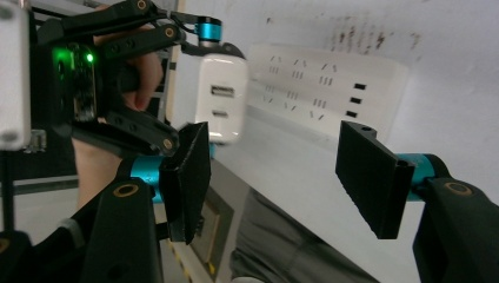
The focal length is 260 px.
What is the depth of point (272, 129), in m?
0.38
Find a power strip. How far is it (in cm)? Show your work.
Location: (328, 89)
Edge pixels: (318, 131), (329, 52)
Size in the image = √((329 − 318)² + (131 − 52)²) = 80 px
Real size ≈ 8.8 cm
Depth = focal length × real size ÷ size in the image = 260 × 8.8 ÷ 80 = 28.6 cm
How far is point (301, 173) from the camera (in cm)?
34.6
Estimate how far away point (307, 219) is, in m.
0.34
